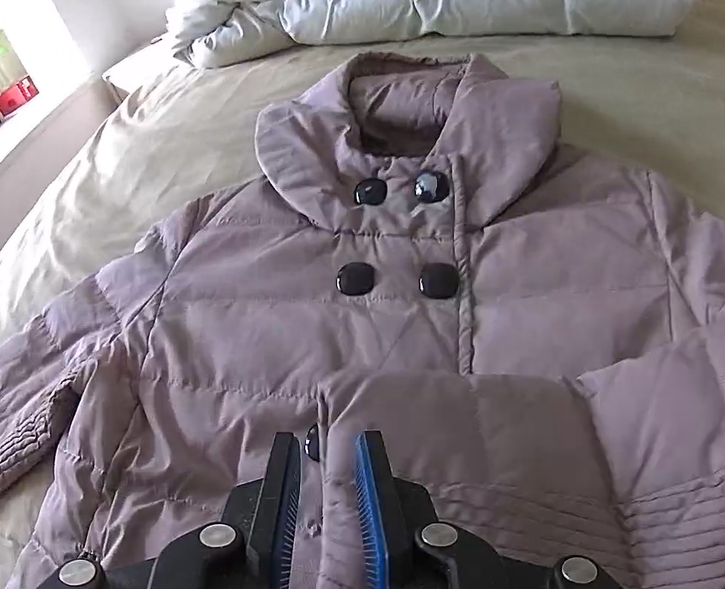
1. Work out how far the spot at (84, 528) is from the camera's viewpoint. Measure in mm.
Its depth is about 206 millimetres.
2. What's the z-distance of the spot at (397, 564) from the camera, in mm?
It's about 67 millimetres away.
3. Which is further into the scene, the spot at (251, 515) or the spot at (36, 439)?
My answer is the spot at (36, 439).
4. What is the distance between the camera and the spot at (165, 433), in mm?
247 millimetres.
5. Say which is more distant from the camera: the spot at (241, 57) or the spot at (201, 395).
Looks like the spot at (241, 57).
